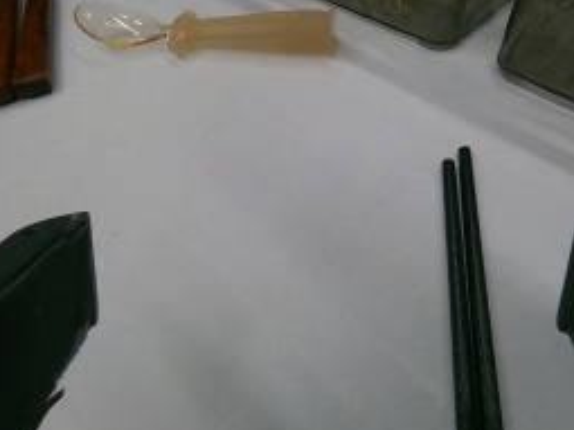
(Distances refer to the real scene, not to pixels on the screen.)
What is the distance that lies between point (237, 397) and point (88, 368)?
0.044 meters

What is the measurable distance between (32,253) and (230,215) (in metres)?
0.101

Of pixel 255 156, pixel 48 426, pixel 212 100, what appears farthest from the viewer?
pixel 212 100

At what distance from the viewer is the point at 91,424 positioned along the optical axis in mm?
129

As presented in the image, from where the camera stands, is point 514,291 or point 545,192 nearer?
point 514,291

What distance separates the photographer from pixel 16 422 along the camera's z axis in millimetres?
66

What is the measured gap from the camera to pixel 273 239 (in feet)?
0.526

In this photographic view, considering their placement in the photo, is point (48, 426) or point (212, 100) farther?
point (212, 100)

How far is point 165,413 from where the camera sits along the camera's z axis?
130mm

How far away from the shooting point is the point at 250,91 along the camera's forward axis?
0.209m

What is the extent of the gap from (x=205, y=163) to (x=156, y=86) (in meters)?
0.058

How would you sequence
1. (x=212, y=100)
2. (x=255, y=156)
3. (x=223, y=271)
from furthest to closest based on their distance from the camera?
(x=212, y=100), (x=255, y=156), (x=223, y=271)

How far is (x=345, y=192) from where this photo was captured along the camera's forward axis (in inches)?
6.70

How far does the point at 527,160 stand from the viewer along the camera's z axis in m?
0.173

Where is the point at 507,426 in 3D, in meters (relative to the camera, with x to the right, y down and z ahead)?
(0.053, 0.051, 0.121)

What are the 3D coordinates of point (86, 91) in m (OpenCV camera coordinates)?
(-0.092, -0.057, 0.220)

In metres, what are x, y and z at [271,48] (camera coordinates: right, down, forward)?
(-0.007, -0.077, 0.223)

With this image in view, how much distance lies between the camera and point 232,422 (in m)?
0.127

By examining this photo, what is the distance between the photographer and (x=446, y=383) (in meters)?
0.128

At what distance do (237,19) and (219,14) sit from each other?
0.032 metres

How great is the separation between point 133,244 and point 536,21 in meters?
0.164

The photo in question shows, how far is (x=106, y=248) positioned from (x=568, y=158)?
162mm

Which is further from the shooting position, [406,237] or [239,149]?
[239,149]
